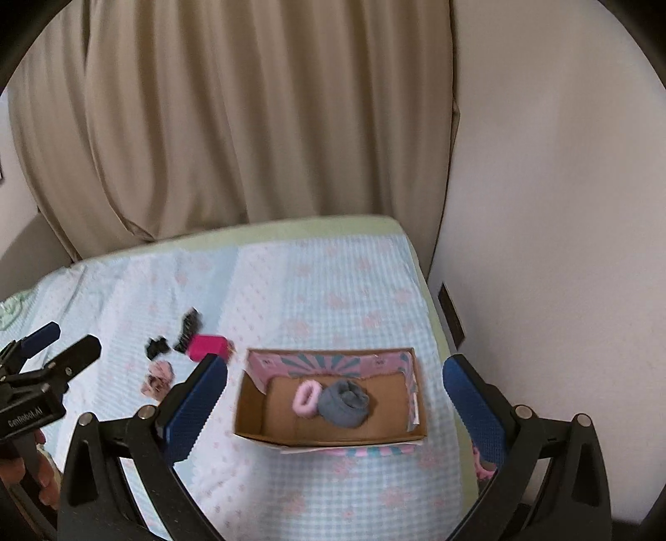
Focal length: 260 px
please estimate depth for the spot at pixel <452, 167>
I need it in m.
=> 0.715m
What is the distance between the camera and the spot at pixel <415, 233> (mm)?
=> 924mm
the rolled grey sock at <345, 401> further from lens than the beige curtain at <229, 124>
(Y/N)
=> N
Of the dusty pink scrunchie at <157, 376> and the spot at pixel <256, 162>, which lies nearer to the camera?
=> the dusty pink scrunchie at <157, 376>
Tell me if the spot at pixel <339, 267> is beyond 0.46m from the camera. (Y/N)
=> Y
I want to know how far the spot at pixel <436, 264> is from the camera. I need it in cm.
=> 94.5cm
